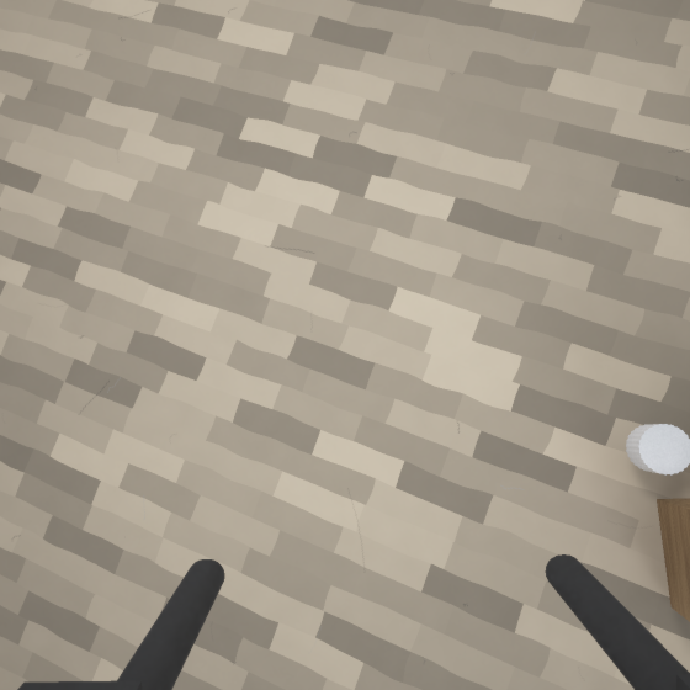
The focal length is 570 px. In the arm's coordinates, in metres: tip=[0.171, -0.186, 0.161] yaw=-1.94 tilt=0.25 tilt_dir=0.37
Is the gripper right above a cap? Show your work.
Cap: pixel (658, 449)
Going straight down, the gripper lands at: (410, 512)
Gap right in the image ≈ 0.109 m
Gap up in the image ≈ 0.031 m
Image right, in the arm's axes = (cos(yaw), sin(yaw)) = (cos(-1.94), sin(-1.94)) = (-0.361, -0.933)
Image up, in the arm's axes = (-sin(yaw), cos(yaw)) = (0.933, -0.361)
Move = gap right · image right + gap up · image up = 0.109 · (-0.361, -0.933) + 0.031 · (0.933, -0.361) = (-0.010, -0.113) m
Goal = tip + move = (0.171, -0.186) + (-0.010, -0.113) = (0.161, -0.299) m
Distance to move = √((-0.010)² + (-0.113)²) = 0.113 m
Lined up (within 0.02 m)? 0.113 ≥ 0.02, so no
